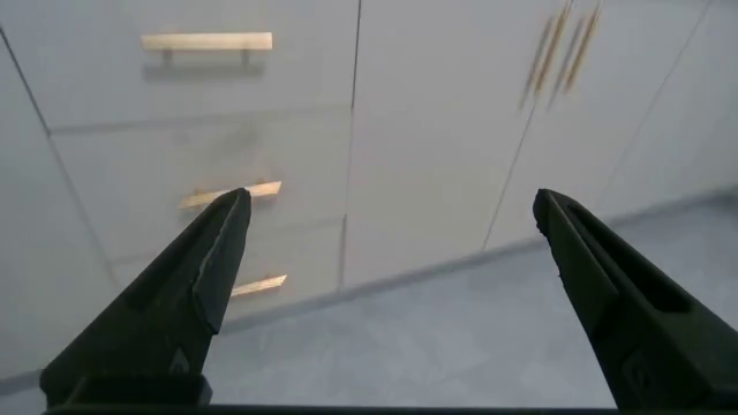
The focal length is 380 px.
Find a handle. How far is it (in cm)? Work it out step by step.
Position in the image: (167, 42)
Opposite edges: (142, 43), (271, 41)
Size in the image = √((271 - 142)² + (43 - 41)²) = 129 px
Physical size ≈ 15.1 cm
Depth = focal length × physical size / size in the image = 380 × 15.1 / 129 = 44.5 cm
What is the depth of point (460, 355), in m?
0.869
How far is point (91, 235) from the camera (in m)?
0.559
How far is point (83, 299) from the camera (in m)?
0.621
